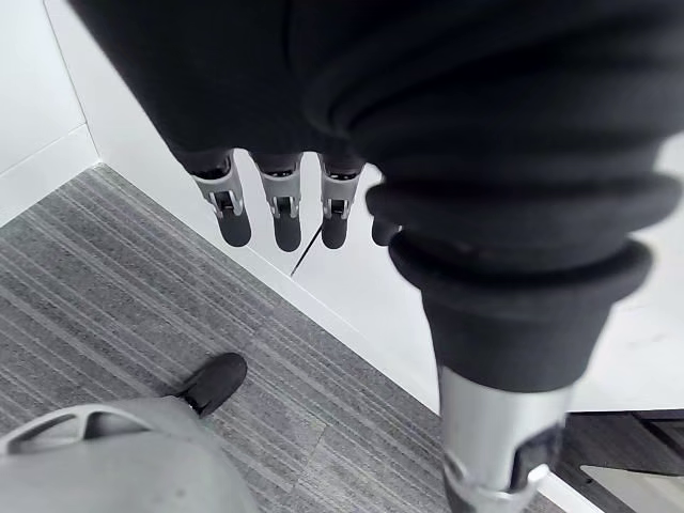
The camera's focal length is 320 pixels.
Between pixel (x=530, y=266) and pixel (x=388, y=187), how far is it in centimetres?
2.8 centimeters
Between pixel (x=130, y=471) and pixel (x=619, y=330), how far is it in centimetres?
40.1 centimeters
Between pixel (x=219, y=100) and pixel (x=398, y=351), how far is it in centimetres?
56.2 centimeters
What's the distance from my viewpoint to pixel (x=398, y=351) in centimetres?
58.0 centimeters
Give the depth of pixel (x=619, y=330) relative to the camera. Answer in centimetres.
28.9 centimeters
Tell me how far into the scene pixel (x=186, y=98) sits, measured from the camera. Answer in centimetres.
6.1 centimeters
